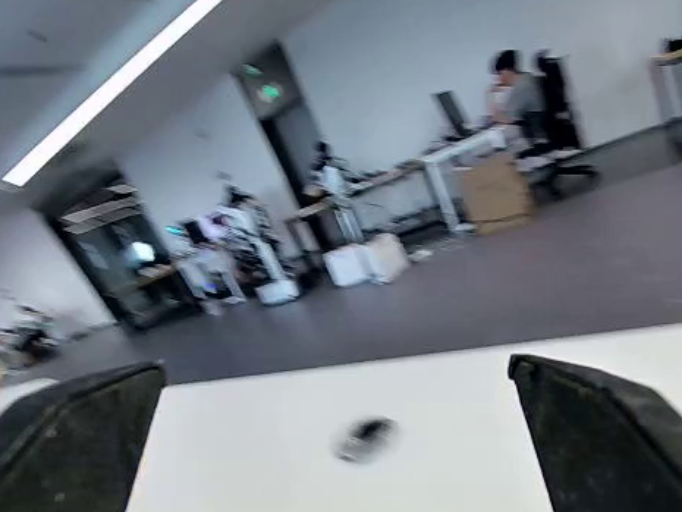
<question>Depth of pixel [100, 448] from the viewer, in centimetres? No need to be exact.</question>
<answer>7 centimetres</answer>
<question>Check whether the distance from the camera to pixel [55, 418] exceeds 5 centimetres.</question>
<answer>Yes</answer>
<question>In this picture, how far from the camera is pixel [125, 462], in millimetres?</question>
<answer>78 millimetres</answer>
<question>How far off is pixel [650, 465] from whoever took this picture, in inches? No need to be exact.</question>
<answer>2 inches</answer>
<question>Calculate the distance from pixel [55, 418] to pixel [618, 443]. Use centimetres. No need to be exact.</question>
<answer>8 centimetres</answer>
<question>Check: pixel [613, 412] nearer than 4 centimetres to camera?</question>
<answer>No</answer>
